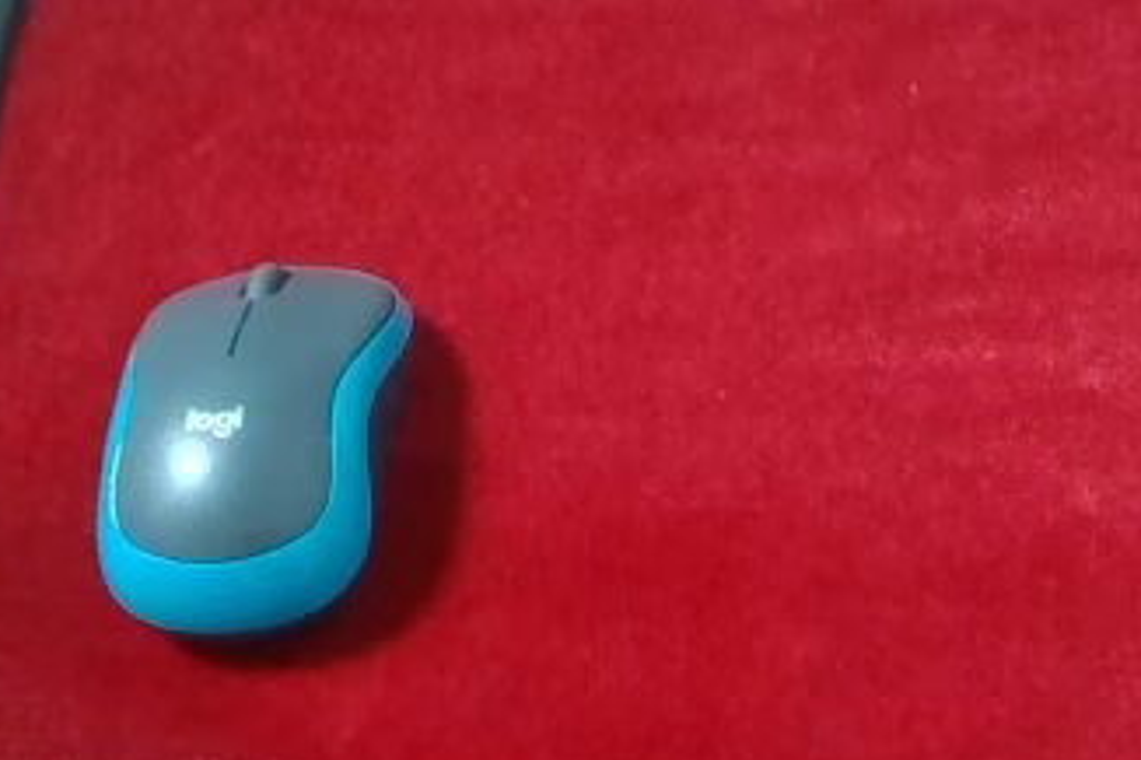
The span of the mouse at 257,380 from edge to edge is 5.4 centimetres.
